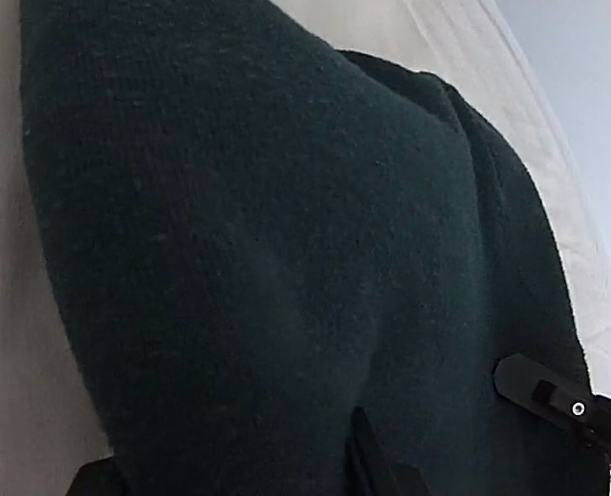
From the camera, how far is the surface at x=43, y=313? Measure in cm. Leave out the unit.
13.2
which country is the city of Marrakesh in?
Marrakesh is in Morocco.
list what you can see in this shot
A dark green knit fabric item, a pale cloth-like surface under it, and black gripper parts along the bottom and right edges.
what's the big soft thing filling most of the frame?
It's a piece of dark green knit fabric, probably a garment.
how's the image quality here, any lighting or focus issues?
It's dim and a bit soft, with the fabric's darker areas losing detail.
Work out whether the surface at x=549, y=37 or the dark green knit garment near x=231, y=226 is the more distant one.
surface at x=549, y=37
